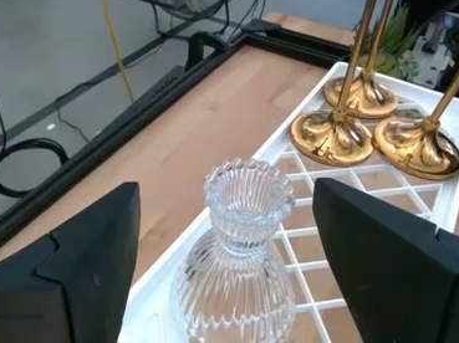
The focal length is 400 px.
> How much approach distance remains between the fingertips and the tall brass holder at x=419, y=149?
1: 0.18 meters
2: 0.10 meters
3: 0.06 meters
1: 0.18 meters
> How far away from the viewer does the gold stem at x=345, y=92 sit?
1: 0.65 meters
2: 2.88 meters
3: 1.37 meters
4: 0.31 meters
4: 0.31 meters
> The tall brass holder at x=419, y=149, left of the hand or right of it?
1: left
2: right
2: right
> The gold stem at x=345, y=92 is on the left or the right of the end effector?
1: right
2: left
1: right
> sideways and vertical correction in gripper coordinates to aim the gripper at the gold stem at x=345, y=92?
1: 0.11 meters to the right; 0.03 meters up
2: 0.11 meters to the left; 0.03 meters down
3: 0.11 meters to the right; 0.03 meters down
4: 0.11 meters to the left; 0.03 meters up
3: 0.11 meters to the right; 0.03 meters down
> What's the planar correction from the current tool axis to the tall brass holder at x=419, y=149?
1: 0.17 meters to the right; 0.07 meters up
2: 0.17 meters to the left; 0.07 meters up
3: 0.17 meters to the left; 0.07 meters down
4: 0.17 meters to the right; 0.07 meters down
4: 0.17 meters to the right; 0.07 meters down
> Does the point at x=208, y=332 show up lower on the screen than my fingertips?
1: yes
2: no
1: yes
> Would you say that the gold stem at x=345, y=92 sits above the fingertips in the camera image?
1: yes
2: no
1: yes
